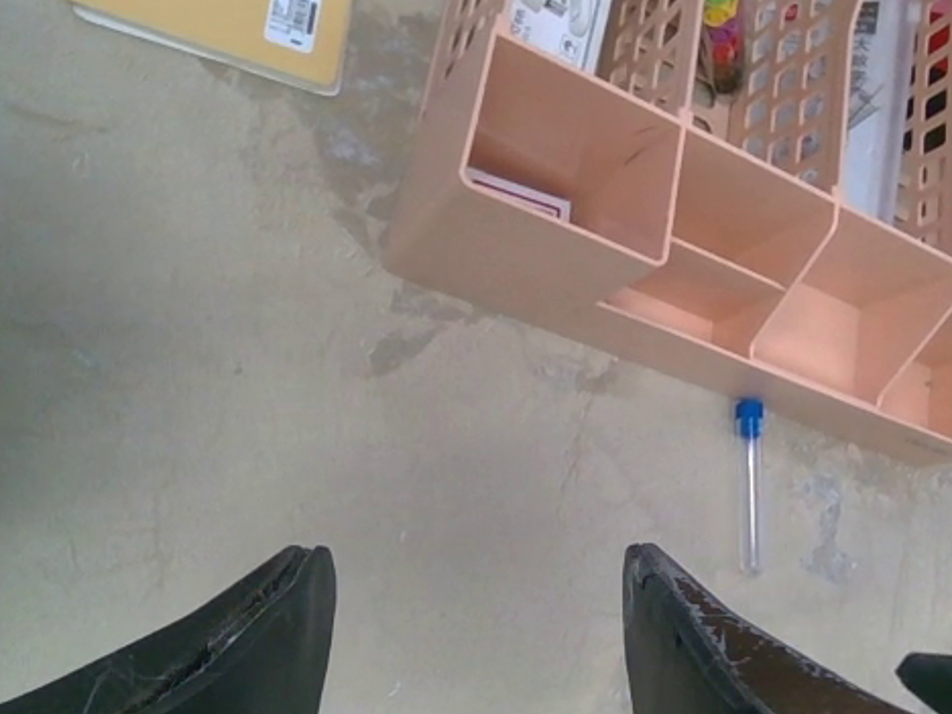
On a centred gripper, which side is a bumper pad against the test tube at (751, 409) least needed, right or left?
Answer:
left
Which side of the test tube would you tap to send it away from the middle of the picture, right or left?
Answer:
left
